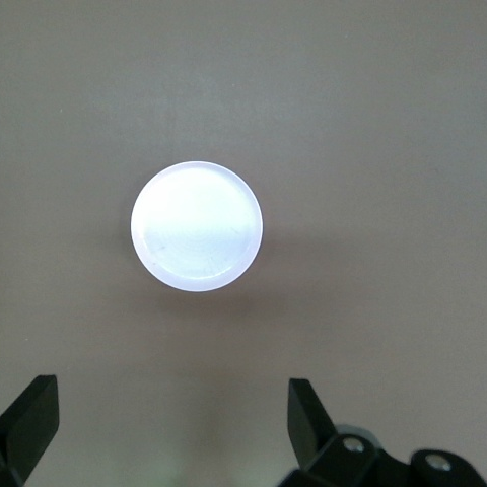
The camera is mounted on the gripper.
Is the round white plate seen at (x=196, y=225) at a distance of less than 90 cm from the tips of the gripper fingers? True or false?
true
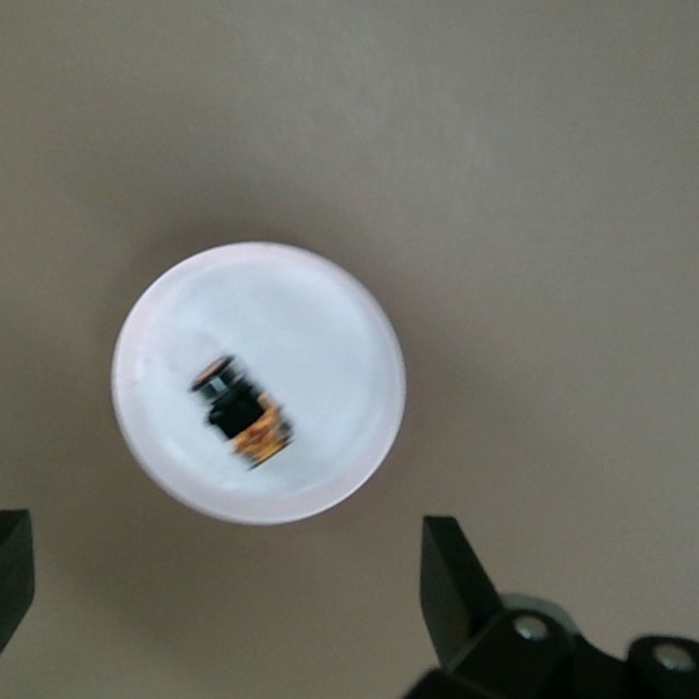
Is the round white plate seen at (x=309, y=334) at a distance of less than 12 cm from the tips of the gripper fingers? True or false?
false
